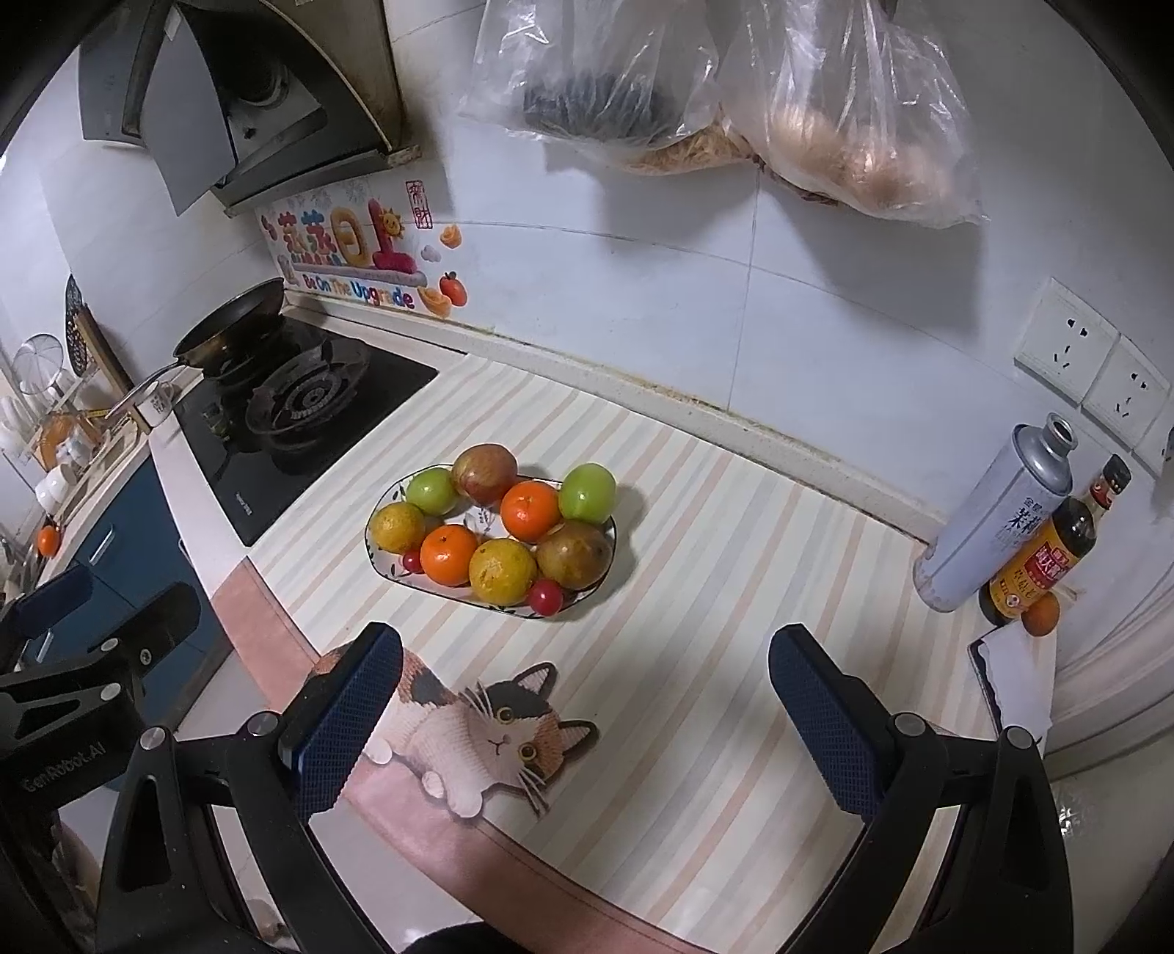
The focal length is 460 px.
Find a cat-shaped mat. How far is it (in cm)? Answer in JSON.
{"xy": [478, 731], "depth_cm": 35.6}
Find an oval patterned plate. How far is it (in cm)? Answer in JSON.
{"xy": [378, 562], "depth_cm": 44.2}
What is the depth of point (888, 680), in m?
0.34
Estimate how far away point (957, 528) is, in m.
0.33
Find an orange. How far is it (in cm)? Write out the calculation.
Location: (530, 508)
Endpoints: (507, 530), (554, 489)
Size in the image = sqrt((554 - 507)**2 + (530 - 489)**2) = 62 px
Physical size ~ 6.2 cm
Distance = focal length * physical size / size in the image = 460 * 6.2 / 62 = 46.0 cm
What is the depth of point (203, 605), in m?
1.04
